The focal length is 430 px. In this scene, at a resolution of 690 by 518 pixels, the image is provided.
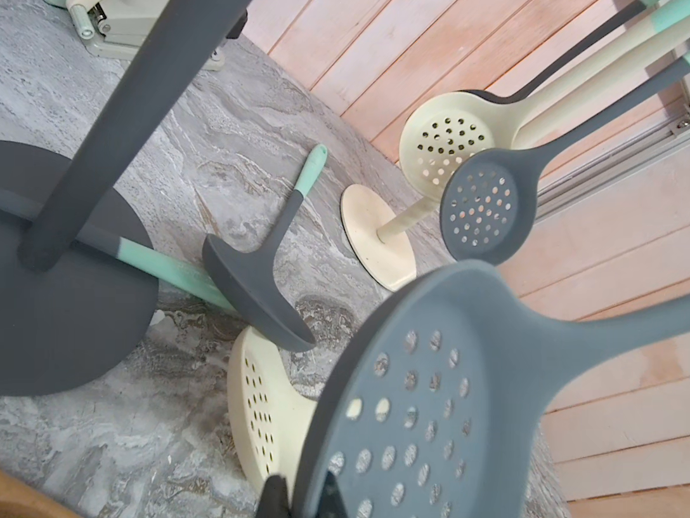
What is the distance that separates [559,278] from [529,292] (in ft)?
0.176

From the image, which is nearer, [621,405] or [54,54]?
[54,54]

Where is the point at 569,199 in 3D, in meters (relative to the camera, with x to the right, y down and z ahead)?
(0.393, -0.099, 0.793)

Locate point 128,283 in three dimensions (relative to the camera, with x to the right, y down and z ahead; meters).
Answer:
(-0.133, 0.014, 0.250)

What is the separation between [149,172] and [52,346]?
0.138 metres

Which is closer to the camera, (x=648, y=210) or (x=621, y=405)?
(x=621, y=405)

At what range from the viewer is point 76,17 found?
28.3 centimetres

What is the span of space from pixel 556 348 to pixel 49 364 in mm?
223

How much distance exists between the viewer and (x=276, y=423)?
289mm

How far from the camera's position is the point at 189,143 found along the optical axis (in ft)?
1.133

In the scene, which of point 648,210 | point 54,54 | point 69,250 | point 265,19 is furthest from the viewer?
point 648,210

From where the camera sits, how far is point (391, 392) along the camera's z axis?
117mm

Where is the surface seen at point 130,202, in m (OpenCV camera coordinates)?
(-0.147, -0.036, 0.278)

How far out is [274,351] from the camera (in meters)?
0.300

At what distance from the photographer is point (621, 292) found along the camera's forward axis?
2.351 feet

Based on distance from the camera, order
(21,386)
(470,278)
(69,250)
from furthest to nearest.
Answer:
(69,250) > (21,386) > (470,278)

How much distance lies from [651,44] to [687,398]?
48.9 cm

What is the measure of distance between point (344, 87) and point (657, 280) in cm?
54.5

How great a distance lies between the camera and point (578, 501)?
0.662 meters

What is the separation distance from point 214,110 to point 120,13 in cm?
10.8

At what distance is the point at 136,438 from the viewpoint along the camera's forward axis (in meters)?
0.222

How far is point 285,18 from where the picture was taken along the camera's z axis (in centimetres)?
51.7

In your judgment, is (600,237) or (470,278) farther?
(600,237)
